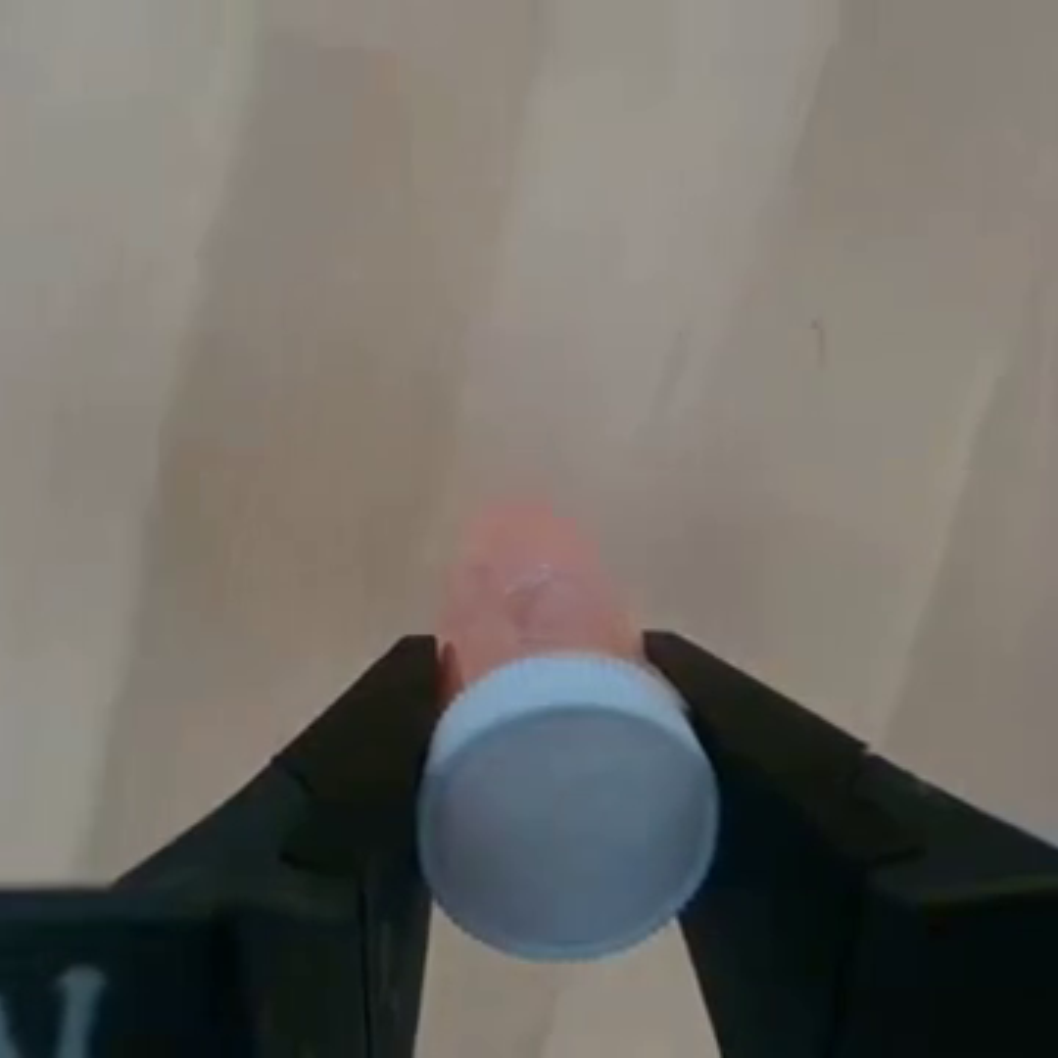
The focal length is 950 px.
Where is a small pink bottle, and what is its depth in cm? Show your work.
Pixel: (565, 792)
Opposite edges: (439, 721), (699, 750)
Size in pixels = √((699 − 439)² + (750 − 721)²) = 262 px
Physical size ≈ 2.1 cm
Distance from the camera = focal length × physical size / size in pixels = 950 × 2.1 / 262 = 7.6 cm
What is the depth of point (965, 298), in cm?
16.7
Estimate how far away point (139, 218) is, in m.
0.16
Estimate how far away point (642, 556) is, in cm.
17.1
